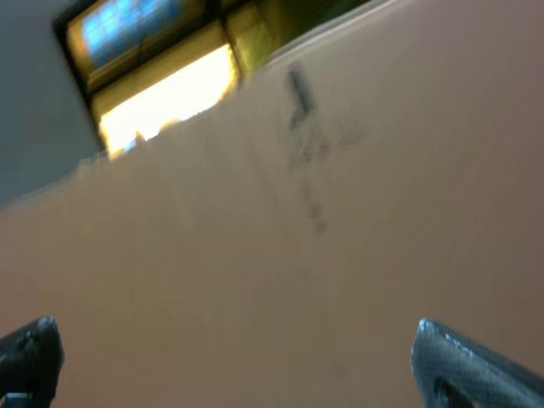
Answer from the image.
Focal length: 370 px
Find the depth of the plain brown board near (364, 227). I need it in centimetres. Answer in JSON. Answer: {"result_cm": 54.2}
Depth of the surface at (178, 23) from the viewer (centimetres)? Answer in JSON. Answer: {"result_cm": 229.9}
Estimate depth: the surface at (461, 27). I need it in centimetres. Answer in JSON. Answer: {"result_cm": 48.5}
